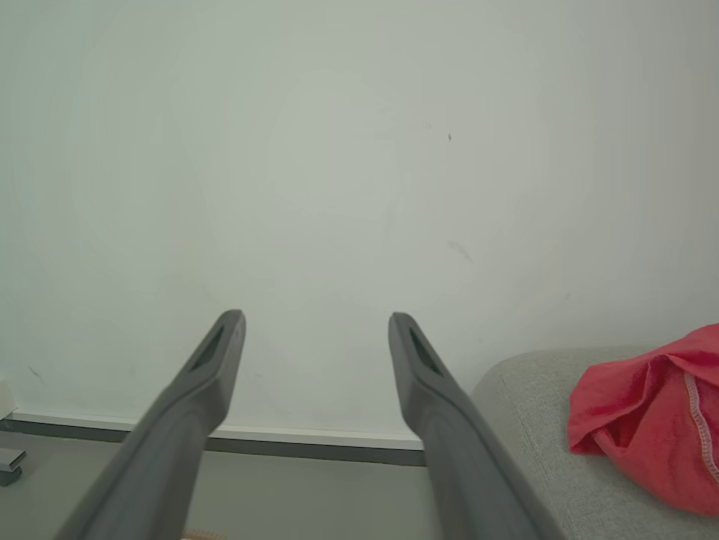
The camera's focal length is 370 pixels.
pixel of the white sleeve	not in the image
